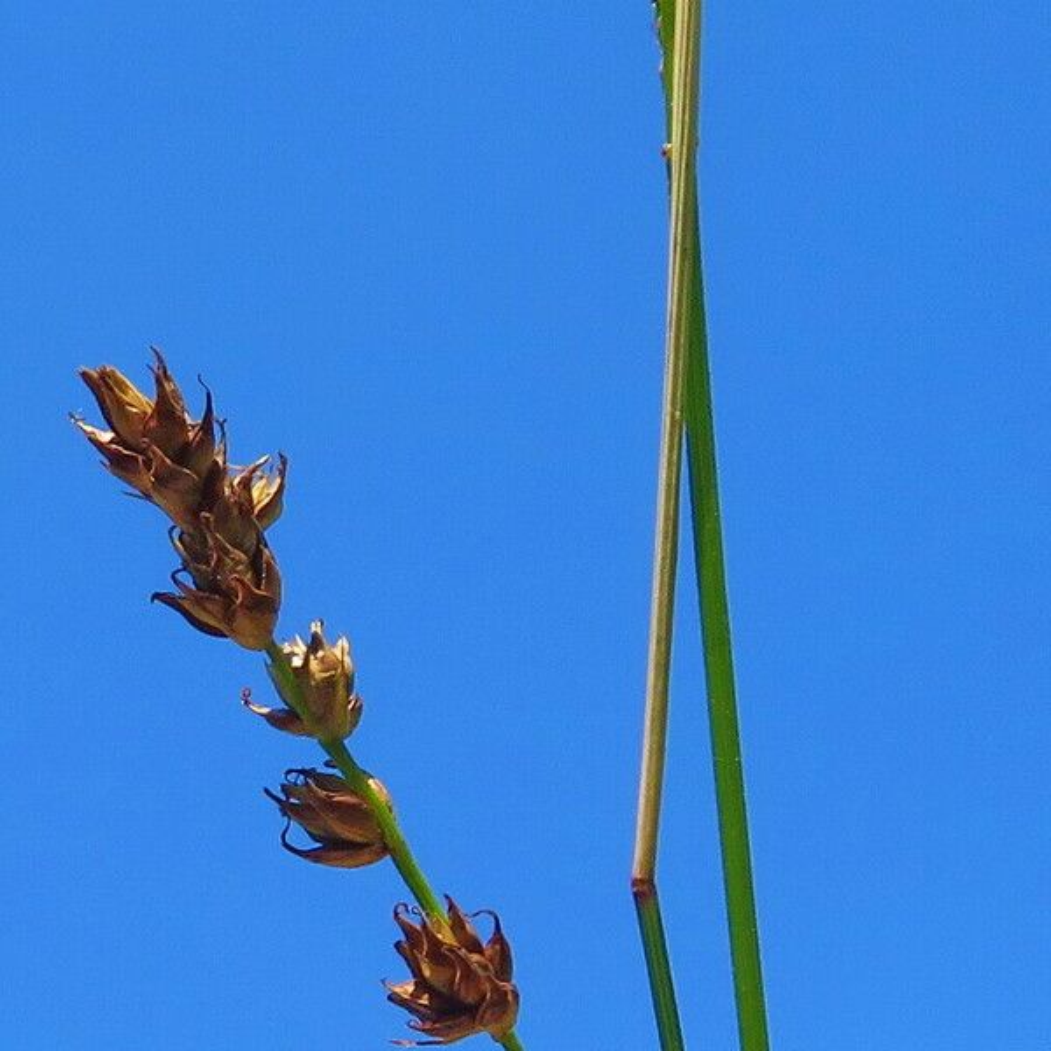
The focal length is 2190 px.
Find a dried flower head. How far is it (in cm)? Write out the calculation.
Location: (195, 501)
Edges: (104, 365), (268, 641)
Span in the image = sqrt((268 - 104)**2 + (641 - 365)**2) = 321 px
Actual span ~ 1.2 cm
Depth = focal length * actual span / span in the image = 2190 * 1.2 / 321 = 8.2 cm
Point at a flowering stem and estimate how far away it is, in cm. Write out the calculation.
Location: (361, 792)
Edges: (270, 641), (442, 925)
Span in the image = sqrt((442 - 270)**2 + (925 - 641)**2) = 332 px
Actual span ~ 1.3 cm
Depth = focal length * actual span / span in the image = 2190 * 1.3 / 332 = 8.6 cm
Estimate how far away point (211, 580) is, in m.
0.081
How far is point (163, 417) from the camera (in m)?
0.080
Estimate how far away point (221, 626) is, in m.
0.081
